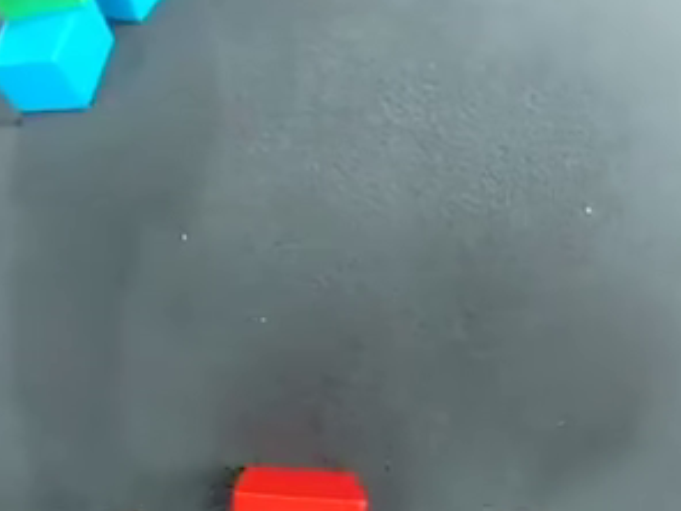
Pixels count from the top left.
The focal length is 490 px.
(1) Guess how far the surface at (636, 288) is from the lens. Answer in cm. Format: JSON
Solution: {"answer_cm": 14.4}
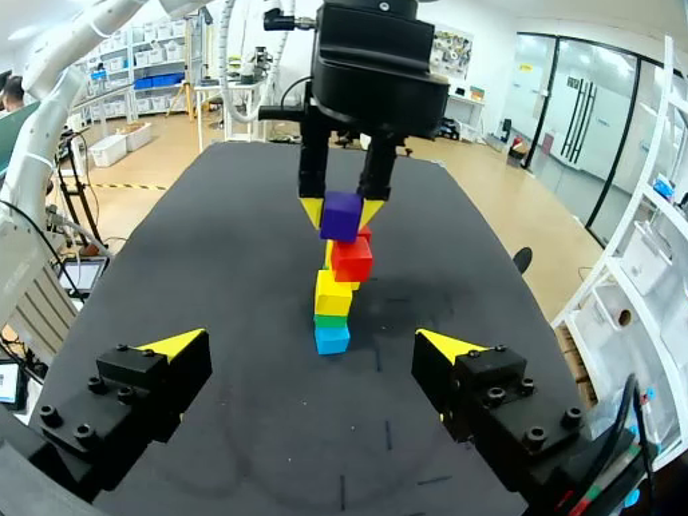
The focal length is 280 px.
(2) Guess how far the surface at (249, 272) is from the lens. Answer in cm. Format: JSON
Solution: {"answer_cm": 36.6}
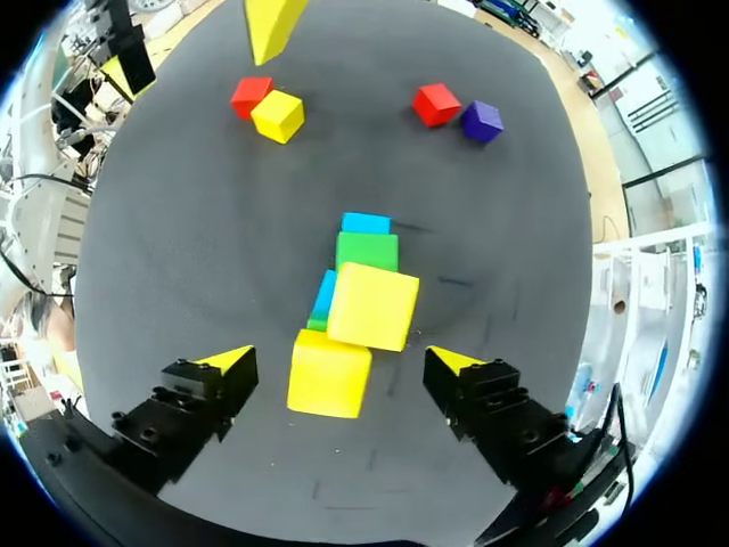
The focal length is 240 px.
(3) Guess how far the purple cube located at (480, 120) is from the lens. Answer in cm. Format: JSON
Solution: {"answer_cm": 17.0}
